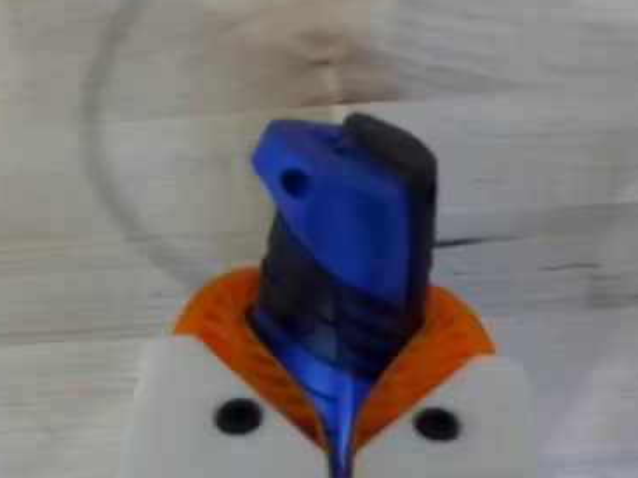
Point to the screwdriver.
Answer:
[341, 284]

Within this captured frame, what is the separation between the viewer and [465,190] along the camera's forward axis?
25.4 centimetres

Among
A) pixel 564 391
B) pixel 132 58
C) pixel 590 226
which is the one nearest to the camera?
pixel 132 58

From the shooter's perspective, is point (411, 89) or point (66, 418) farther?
point (66, 418)

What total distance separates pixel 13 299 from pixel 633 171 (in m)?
0.260

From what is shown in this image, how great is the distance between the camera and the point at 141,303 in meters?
0.271

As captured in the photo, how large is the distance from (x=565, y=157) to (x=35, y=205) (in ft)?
0.693

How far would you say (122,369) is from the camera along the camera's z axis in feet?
0.922

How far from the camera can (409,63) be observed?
0.781 feet

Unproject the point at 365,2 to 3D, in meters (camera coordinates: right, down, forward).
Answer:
(0.017, -0.085, 0.231)

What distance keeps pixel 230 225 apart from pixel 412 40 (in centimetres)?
10.0

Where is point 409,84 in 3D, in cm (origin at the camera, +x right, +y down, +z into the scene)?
(3.4, -5.8, 24.0)

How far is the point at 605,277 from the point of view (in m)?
0.267

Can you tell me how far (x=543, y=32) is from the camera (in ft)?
0.769

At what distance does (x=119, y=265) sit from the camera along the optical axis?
10.42 inches

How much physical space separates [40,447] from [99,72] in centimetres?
17.6

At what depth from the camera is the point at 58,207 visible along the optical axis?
0.256 m

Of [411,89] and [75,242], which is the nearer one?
[411,89]
